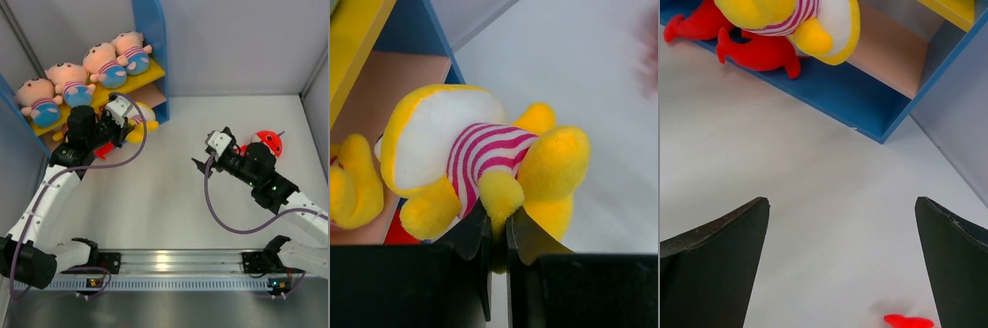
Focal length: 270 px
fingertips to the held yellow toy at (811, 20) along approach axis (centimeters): 19.9
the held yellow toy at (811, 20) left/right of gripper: left
